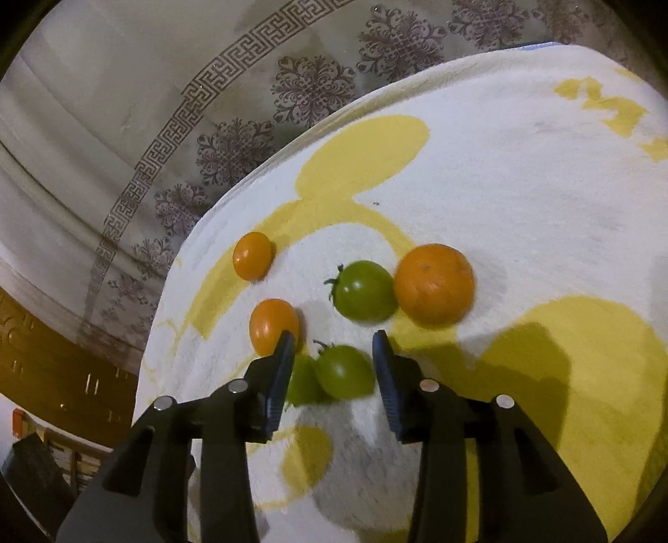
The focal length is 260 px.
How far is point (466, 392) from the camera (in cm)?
9.6
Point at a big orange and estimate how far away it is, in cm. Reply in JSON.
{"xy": [434, 281], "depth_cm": 10.3}
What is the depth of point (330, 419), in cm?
12.9
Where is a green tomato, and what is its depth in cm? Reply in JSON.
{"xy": [363, 289], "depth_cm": 12.5}
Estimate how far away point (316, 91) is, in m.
0.32
